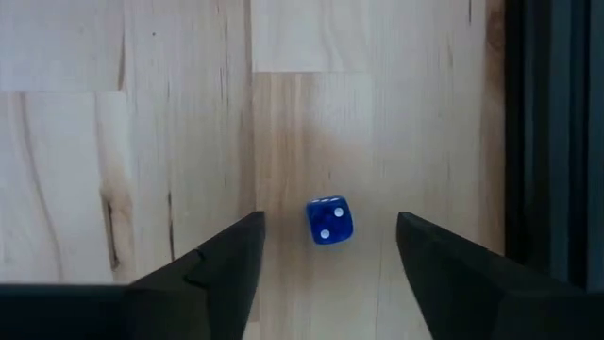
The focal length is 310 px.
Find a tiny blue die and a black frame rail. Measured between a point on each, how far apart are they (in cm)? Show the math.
Tiny blue die: pixel (328, 220), depth: about 10.1 cm
Black frame rail: pixel (543, 142), depth: about 10.2 cm
Offset in the image plane: about 7.7 cm
Depth offset = 10.2 - 10.1 = 0.1 cm
Distance = sqrt(offset in the image plane^2 + depth offset^2) = sqrt(7.7^2 + 0.1^2) = 7.7 cm
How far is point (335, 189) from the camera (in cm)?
11.4
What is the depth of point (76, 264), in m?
0.108
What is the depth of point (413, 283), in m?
0.093
